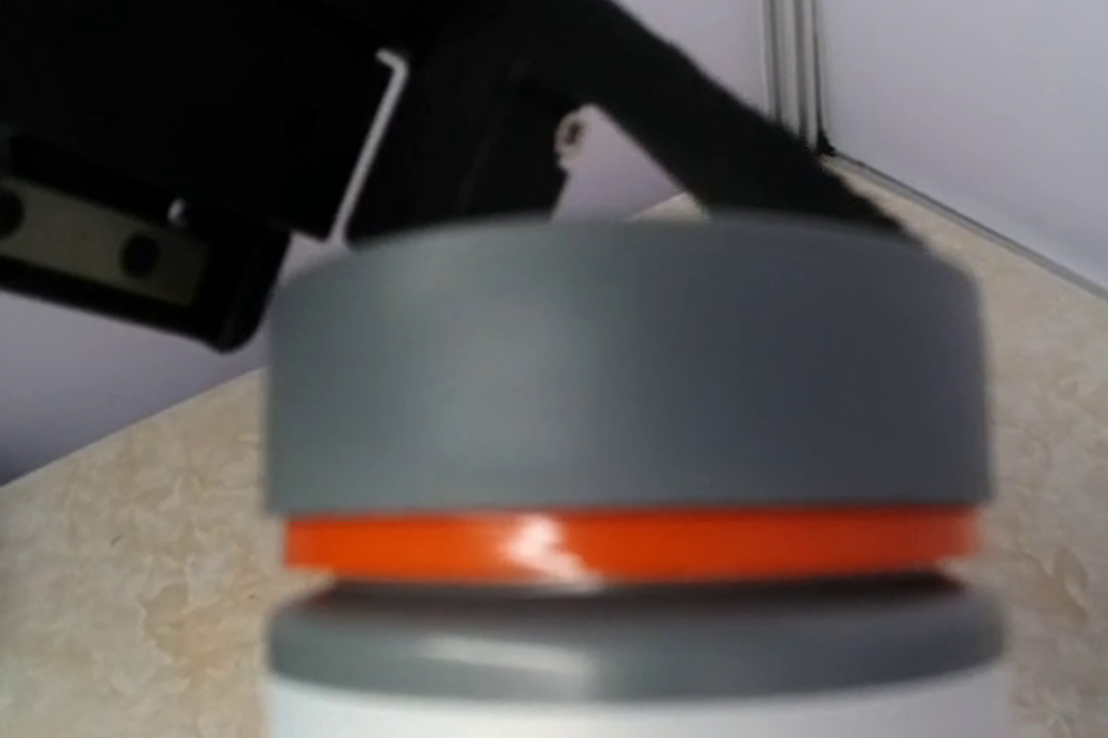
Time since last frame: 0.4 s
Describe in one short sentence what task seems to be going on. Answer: The camera is right up close to a lidded container, perhaps to handle it, but the exact task isn't clear.
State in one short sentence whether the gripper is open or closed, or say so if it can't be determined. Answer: It can't be determined from this photo whether the gripper is open or closed.
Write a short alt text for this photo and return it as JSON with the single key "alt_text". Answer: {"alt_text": "Close-up of a white container with a grey lid and an orange band, with black equipment behind it on a beige mottled surface."}
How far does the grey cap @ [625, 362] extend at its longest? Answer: Roughly 1.8 inches.
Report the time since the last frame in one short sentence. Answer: The time since the last frame is 0.4 s.
